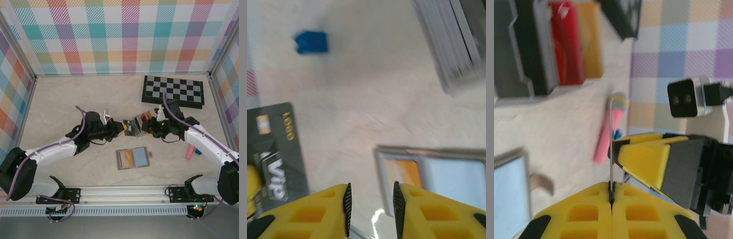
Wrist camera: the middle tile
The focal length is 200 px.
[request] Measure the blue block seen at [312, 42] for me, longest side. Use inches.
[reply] close to 1.9 in
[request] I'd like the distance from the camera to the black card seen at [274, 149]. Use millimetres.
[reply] Around 118 mm.
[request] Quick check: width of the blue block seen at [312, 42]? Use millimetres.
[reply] 33 mm wide.
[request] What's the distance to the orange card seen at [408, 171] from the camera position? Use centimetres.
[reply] I'd say 24.9 cm.
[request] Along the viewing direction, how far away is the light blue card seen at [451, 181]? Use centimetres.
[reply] 21.0 cm, roughly.
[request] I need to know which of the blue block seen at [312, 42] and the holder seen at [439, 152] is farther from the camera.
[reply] Farther: the blue block
